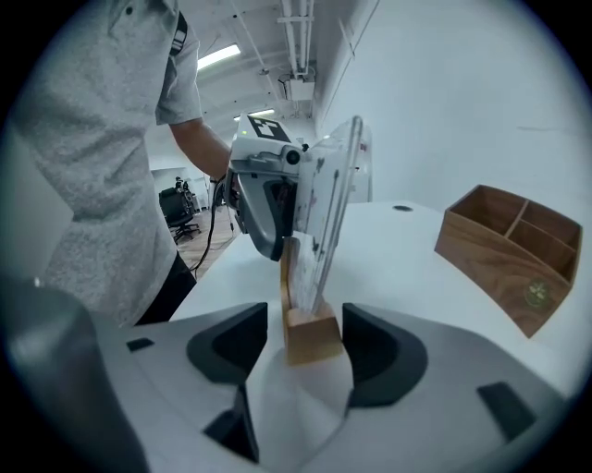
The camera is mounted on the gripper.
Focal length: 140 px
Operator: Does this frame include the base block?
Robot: Yes
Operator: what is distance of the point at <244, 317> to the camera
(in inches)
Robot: About 2.9 in
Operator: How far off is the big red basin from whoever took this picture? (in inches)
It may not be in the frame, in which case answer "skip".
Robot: skip
